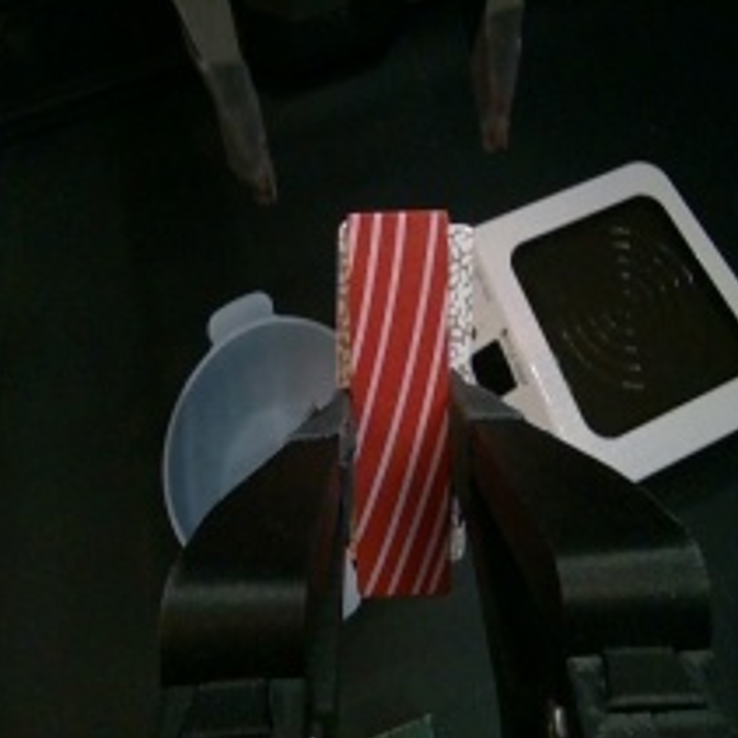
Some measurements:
Do you have the salmon sushi in sight? Write 1 for yes and 0 for no.
Answer:
1
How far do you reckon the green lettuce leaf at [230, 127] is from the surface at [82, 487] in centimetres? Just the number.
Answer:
not found
